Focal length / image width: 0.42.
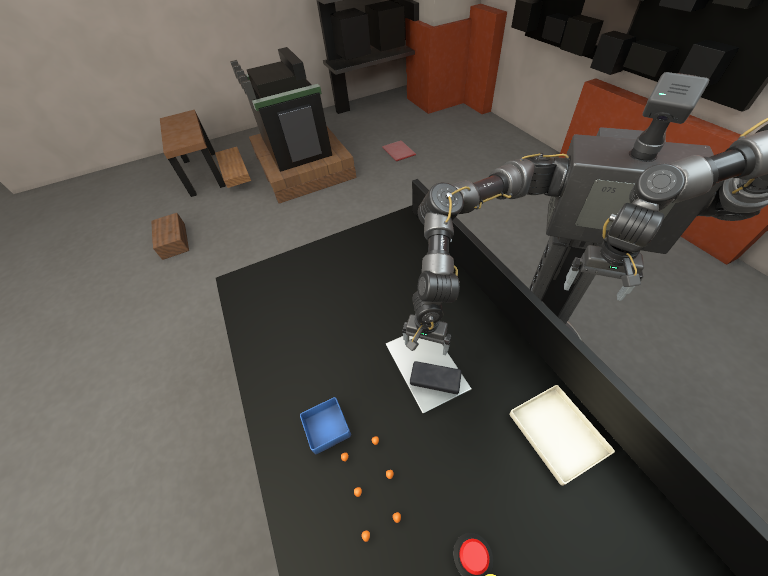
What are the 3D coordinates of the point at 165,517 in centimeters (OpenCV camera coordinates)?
(-106.2, 111.5, 166.3)

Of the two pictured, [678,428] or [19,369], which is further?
[19,369]

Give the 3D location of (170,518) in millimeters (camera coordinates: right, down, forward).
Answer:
(-1035, 1117, 1659)

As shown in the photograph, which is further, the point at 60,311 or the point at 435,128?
the point at 435,128

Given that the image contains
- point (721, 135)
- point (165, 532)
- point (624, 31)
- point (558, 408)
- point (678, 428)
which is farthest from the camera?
point (624, 31)

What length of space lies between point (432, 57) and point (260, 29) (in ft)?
6.099

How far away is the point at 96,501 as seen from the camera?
173.0 cm

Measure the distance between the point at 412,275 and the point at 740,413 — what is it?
1889mm

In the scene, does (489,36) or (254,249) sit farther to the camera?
(489,36)

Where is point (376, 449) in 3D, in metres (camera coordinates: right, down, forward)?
(-0.022, 0.482, 1.021)

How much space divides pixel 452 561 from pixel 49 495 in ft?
7.024

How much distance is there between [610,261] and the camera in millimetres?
743

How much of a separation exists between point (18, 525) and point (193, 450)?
84.1 cm

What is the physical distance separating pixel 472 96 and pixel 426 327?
405.8 centimetres

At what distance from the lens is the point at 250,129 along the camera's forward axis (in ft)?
13.920

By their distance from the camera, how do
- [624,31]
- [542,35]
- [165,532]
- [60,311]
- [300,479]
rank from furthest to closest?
[542,35] → [60,311] → [624,31] → [165,532] → [300,479]

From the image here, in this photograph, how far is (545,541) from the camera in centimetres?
85.6

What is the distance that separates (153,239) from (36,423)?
1437 mm

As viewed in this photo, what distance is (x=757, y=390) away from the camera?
6.023 ft

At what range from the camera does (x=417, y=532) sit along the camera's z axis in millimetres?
886

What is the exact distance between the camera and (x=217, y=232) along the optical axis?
118.74 inches

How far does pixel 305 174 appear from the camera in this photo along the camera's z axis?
3.144 meters

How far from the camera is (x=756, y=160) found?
0.615 meters
